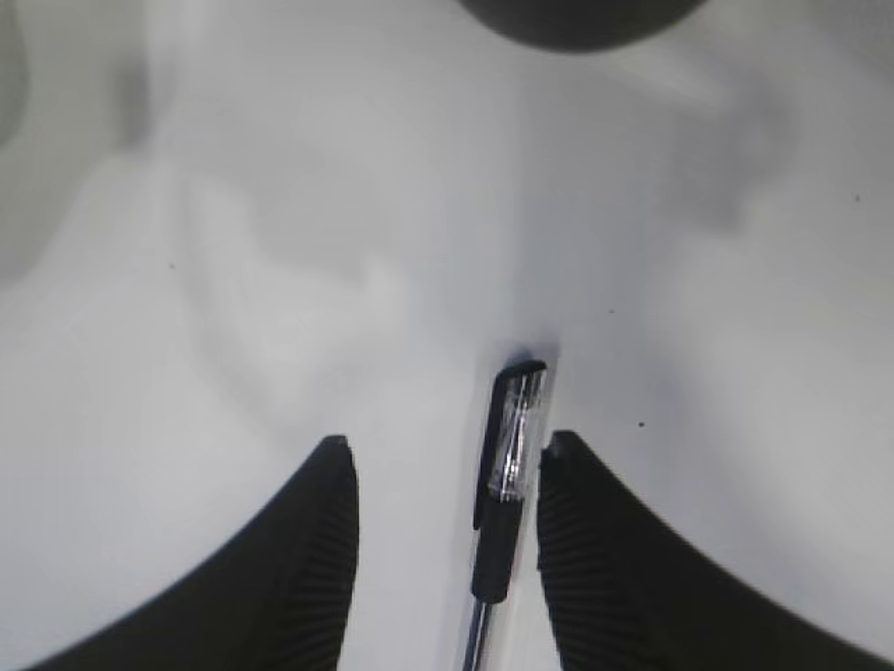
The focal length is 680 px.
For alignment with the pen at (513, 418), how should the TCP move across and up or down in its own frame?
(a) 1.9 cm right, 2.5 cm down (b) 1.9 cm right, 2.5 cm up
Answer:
a
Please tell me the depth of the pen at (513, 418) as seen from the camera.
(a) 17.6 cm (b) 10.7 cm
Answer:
a
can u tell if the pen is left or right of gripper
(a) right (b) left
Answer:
a
